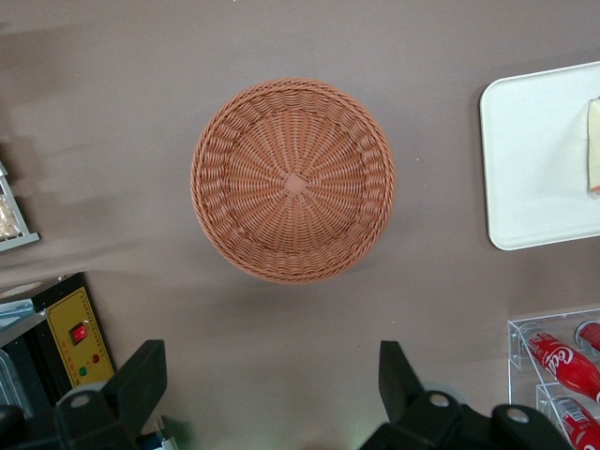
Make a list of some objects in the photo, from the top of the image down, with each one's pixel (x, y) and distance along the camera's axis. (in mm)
white rectangular tray: [534, 131]; 555 mm
round wicker basket: [292, 180]; 559 mm
red soda can: [571, 368]; 510 mm
clear plastic organizer: [530, 384]; 643 mm

